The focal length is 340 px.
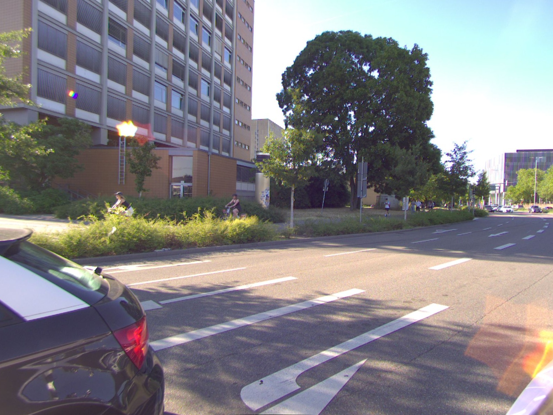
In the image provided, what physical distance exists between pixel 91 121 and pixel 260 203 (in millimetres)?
19862

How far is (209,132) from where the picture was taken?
5148 centimetres

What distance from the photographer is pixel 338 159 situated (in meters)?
34.1

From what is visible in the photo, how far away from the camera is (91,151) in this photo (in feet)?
93.5

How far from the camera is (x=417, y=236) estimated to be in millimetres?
16684

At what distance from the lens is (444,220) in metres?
26.3

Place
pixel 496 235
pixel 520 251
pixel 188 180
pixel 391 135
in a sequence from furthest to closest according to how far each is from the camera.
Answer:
pixel 391 135 → pixel 188 180 → pixel 496 235 → pixel 520 251

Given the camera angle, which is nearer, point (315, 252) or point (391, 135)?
point (315, 252)

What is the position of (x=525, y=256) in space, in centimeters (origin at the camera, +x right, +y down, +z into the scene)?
(728, 139, 1014)

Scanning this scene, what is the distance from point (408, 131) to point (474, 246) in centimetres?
2077

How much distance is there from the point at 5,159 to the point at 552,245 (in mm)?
30686

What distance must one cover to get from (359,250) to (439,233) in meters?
9.47

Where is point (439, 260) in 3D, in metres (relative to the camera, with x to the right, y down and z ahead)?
(4.44, 1.38, 9.42)

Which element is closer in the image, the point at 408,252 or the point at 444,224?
the point at 408,252

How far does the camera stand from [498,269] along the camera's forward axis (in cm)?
803

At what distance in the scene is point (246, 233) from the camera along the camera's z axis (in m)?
12.4

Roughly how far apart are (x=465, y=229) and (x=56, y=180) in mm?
31862

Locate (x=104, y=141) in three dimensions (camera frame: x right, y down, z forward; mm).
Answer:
(-16429, -6082, 32469)

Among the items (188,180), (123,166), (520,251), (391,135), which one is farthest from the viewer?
(391,135)

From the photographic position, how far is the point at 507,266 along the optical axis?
8.53 m

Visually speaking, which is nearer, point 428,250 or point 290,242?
point 428,250

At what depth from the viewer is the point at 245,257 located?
953cm

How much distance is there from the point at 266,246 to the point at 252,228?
3.44ft
